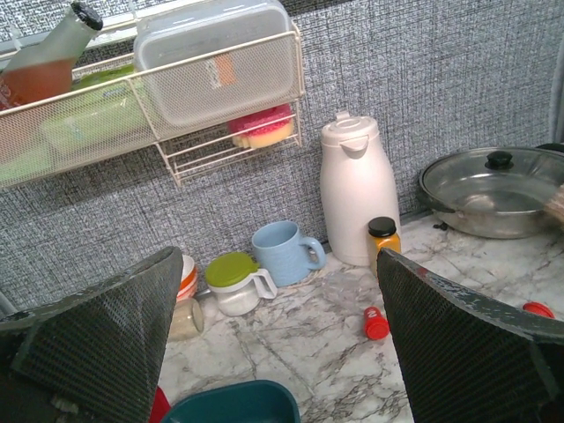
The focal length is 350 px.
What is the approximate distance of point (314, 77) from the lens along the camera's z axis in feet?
2.013

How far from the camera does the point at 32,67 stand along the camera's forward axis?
0.338 meters

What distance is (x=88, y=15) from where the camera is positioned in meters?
0.332

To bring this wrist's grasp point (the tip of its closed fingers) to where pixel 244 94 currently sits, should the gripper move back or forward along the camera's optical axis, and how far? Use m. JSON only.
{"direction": "forward", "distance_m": 0.277}

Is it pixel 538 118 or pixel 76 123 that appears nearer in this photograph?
pixel 76 123

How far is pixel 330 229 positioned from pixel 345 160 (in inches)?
5.66

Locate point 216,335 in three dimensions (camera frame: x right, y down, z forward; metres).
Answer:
(-0.108, 0.202, 0.568)

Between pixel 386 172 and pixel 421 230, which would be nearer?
pixel 386 172

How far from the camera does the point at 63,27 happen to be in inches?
13.01

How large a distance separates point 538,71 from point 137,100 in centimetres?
81.1

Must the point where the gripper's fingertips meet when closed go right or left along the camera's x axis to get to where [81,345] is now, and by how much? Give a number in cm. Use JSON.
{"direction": "left", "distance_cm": 3.9}

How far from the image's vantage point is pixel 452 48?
0.661 m

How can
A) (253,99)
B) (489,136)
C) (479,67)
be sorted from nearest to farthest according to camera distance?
(253,99), (479,67), (489,136)

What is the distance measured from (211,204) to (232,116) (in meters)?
0.255

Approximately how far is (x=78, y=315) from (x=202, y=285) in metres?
0.636

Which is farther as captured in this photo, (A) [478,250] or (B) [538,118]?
(B) [538,118]

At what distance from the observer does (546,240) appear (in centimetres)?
58.0

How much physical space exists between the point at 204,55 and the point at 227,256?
0.344m

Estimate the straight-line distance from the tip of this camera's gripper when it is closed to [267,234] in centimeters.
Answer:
50.7

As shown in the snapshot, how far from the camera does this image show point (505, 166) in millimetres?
615

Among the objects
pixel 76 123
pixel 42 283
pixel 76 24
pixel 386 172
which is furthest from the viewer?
pixel 42 283

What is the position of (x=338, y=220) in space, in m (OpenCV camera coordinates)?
(0.099, 0.014, 0.600)

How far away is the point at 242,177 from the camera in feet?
2.164

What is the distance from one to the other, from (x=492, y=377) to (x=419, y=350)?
3.6cm

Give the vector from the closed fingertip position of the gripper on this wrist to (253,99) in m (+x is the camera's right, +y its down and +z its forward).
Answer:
(-0.030, -0.162, 0.287)

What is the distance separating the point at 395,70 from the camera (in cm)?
65.0

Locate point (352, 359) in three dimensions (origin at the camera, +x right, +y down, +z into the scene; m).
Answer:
(0.098, 0.202, 0.471)
